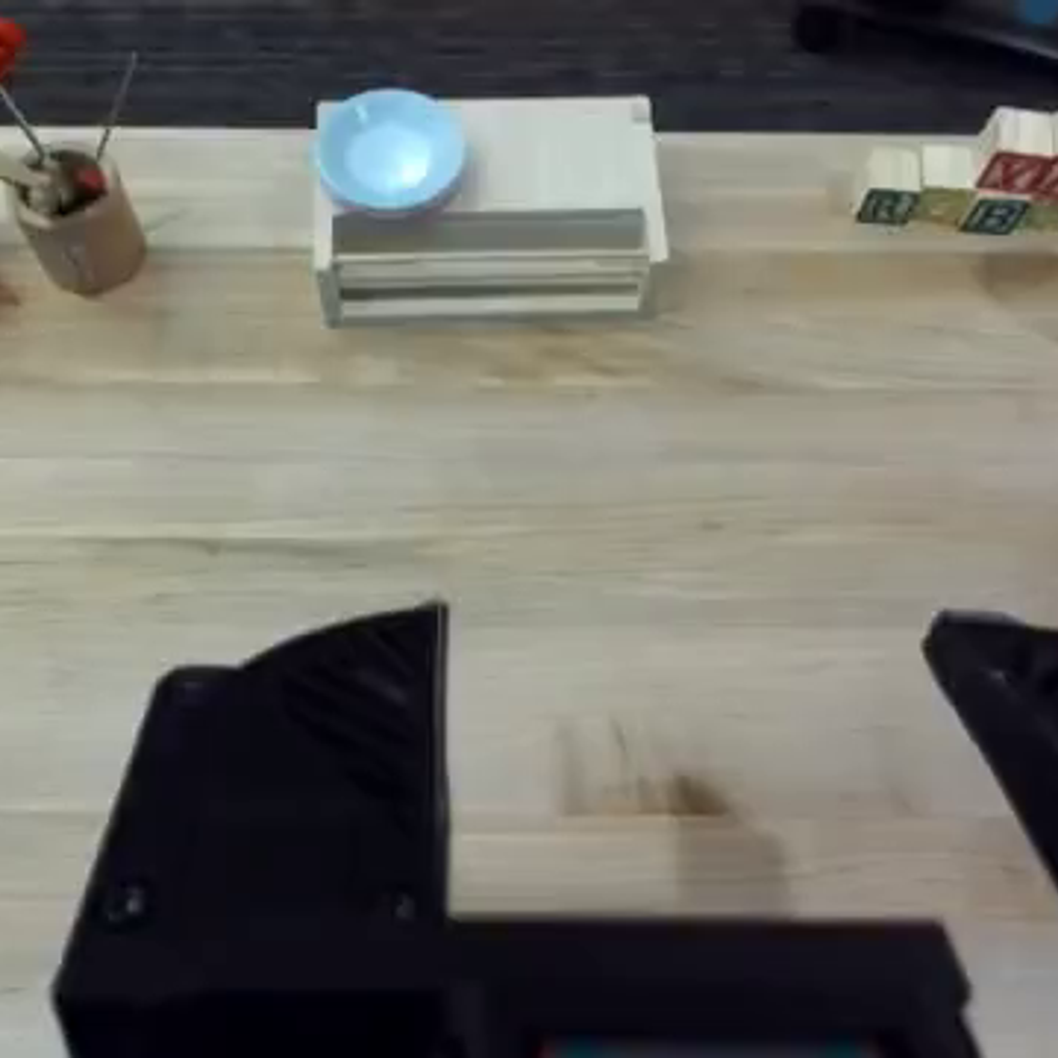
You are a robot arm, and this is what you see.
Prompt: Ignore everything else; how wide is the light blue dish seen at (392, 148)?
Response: 7.9 centimeters

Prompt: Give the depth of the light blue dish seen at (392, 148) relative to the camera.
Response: 57.0 centimeters

